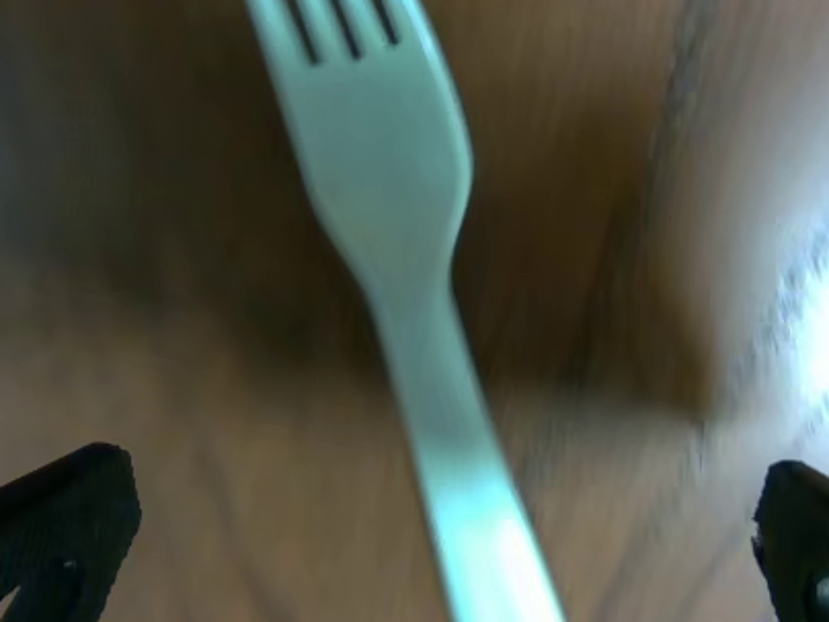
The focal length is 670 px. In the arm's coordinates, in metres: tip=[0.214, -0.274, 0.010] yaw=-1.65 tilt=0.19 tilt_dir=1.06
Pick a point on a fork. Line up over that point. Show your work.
Fork: at (362, 89)
Spot straight below the gripper: (460, 429)
Gap right in the picture ~ -0.015 m
Gap up in the picture ~ 0.055 m
Picture right, in the arm's axes = (cos(yaw), sin(yaw)) = (cos(-1.65), sin(-1.65)) = (-0.079, -0.997)
Picture up, in the arm's axes = (-sin(yaw), cos(yaw)) = (0.997, -0.079)
Move = gap right * picture right + gap up * picture up = -0.015 * (-0.079, -0.997) + 0.055 * (0.997, -0.079) = (0.056, 0.011) m
Goal = tip + move = (0.214, -0.274) + (0.056, 0.011) = (0.270, -0.263) m
Distance to move = sqrt(0.056**2 + 0.011**2) = 0.057 m
Lined up before the move (within 0.02 m)? 0.057 >= 0.02, so no
